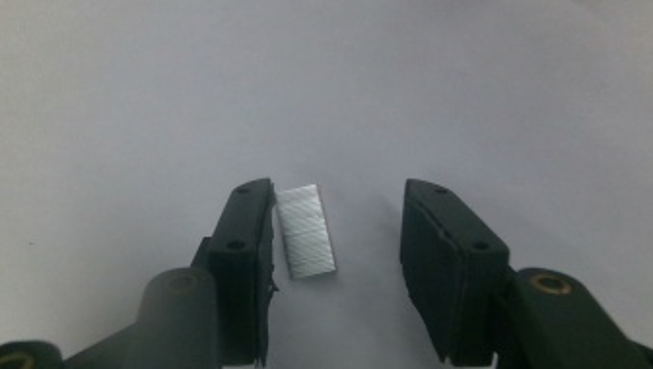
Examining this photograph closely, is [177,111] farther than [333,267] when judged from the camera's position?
Yes

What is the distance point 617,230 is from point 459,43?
7.1 centimetres

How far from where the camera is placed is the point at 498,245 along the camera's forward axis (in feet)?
0.237

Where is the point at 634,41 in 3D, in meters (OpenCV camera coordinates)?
(0.094, -0.044, 0.136)

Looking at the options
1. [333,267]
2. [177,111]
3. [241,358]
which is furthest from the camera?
[177,111]

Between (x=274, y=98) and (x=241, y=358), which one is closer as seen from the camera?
(x=241, y=358)

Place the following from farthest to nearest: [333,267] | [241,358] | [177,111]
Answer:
1. [177,111]
2. [333,267]
3. [241,358]

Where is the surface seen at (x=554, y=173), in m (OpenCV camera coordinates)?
(0.066, -0.003, 0.126)

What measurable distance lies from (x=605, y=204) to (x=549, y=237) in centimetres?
1.9

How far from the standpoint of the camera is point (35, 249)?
123mm

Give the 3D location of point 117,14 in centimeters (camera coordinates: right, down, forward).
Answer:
(-7.4, -6.0, 14.3)

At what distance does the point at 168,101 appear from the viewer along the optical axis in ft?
0.440

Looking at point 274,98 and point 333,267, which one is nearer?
point 333,267

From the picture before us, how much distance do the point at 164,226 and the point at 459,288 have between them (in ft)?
0.289

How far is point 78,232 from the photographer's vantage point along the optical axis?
0.406 ft

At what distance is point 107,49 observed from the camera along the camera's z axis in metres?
0.140

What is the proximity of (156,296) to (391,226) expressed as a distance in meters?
0.074

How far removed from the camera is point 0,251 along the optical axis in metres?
0.123

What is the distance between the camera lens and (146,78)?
13.7 centimetres

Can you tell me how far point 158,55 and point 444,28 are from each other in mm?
95

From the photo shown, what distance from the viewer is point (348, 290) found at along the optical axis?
0.388 ft

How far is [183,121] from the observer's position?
0.434ft

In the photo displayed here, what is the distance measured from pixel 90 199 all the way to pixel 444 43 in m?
0.122
